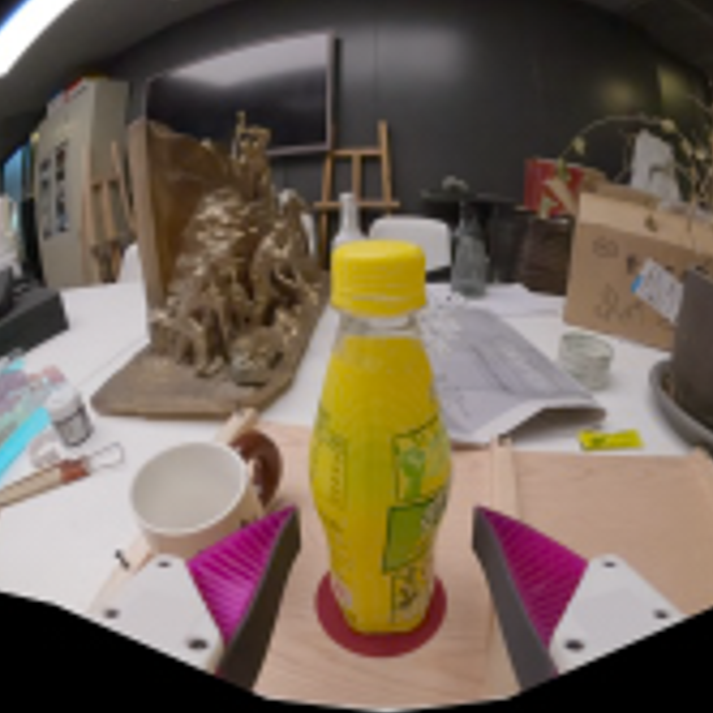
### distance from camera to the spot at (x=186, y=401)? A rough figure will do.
roughly 16 in

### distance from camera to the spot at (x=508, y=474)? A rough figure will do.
roughly 12 in

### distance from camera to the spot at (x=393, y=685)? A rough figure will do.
roughly 6 in

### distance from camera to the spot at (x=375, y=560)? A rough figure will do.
roughly 6 in

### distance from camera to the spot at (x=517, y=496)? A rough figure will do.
roughly 12 in

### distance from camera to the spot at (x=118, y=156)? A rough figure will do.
roughly 84 in

